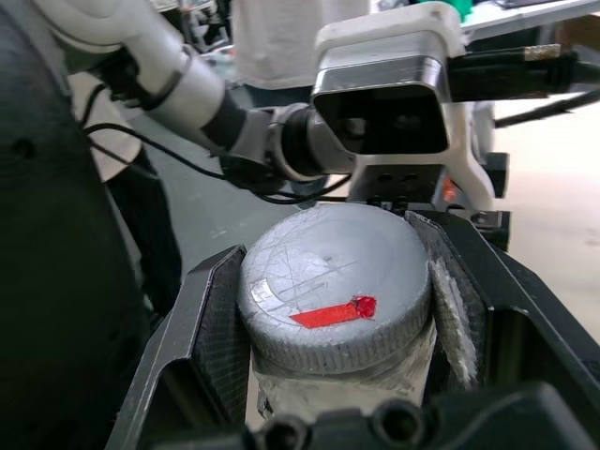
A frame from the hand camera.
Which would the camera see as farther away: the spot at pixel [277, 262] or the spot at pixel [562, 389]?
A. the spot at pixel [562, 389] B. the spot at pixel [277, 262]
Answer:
B
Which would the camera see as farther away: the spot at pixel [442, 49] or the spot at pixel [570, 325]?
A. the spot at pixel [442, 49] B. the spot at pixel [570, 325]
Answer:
A
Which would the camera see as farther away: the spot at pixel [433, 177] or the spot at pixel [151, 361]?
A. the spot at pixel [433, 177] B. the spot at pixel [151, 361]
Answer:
A
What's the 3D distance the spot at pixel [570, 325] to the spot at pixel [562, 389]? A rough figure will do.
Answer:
1 centimeter.
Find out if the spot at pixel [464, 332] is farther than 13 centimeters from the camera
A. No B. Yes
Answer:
A
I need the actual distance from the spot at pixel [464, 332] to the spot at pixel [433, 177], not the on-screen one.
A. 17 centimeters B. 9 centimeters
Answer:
B
